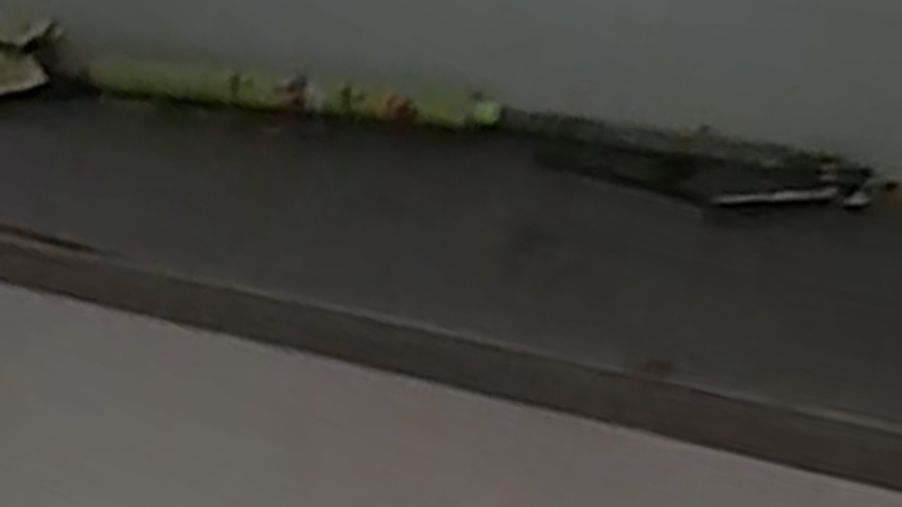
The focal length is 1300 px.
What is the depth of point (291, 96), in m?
0.36
